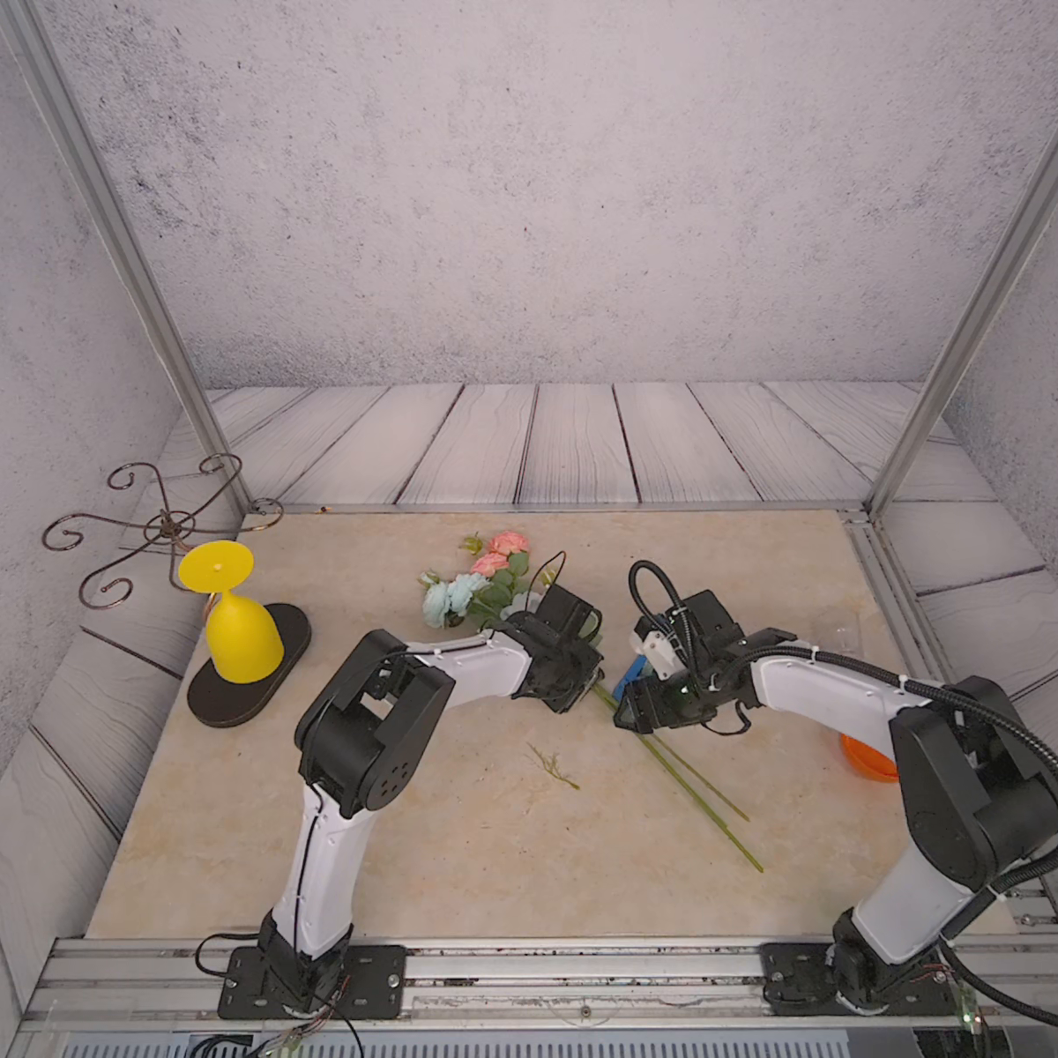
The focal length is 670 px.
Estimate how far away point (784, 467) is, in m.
1.22
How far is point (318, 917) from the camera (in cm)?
61.5
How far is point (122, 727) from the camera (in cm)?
90.0
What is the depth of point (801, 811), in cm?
87.5
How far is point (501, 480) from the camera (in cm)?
123.3
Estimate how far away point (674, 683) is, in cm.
81.6
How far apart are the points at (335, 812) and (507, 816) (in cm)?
36.5
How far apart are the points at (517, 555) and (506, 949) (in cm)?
56.7
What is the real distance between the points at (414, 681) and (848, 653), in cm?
72.2
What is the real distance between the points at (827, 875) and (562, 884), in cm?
33.1
